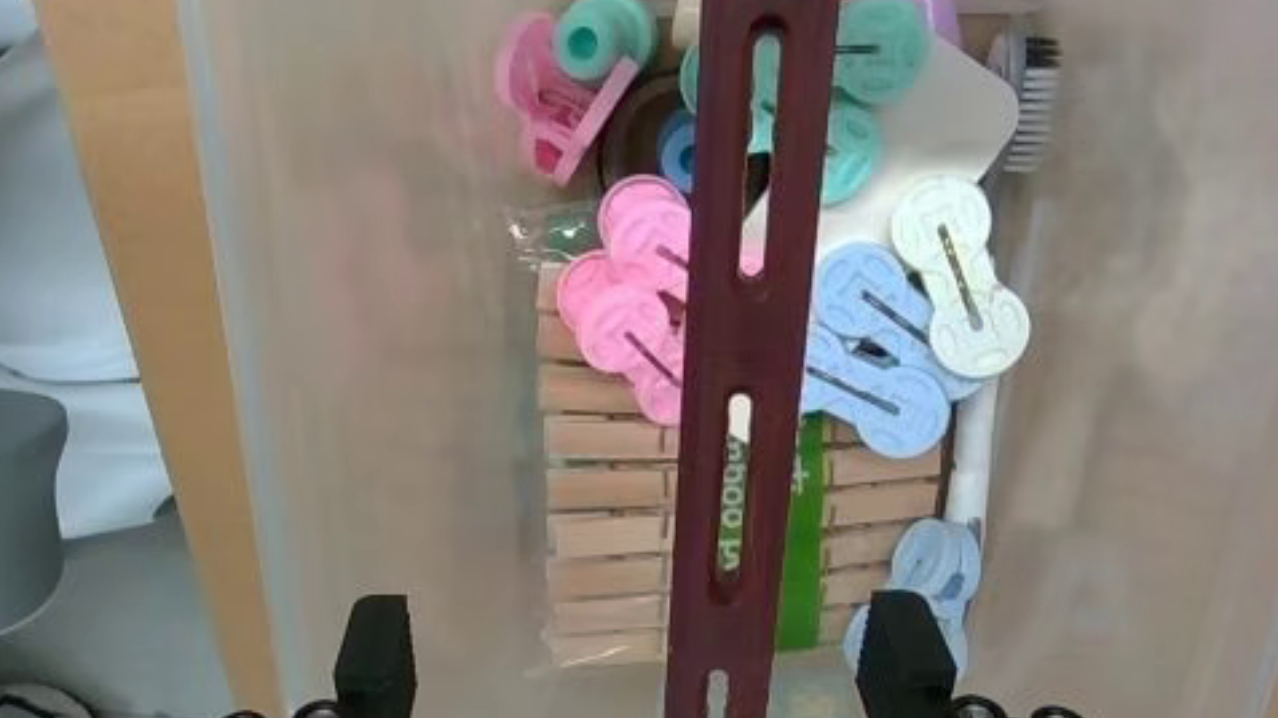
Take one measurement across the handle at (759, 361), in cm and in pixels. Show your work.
Actual size ≈ 1.7 cm
Endpoints: (684, 357), (801, 364)
Size in the image = √((801 - 684)² + (364 - 357)²) = 117 px
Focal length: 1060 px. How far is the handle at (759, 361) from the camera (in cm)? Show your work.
Depth = focal length · actual size / size in the image = 1060 · 1.7 / 117 = 15.4 cm
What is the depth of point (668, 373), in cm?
27.0
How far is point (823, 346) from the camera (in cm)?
27.2
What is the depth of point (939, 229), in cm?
26.1
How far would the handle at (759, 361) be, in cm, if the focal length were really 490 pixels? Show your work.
Depth = focal length · actual size / size in the image = 490 · 1.7 / 117 = 7.1 cm
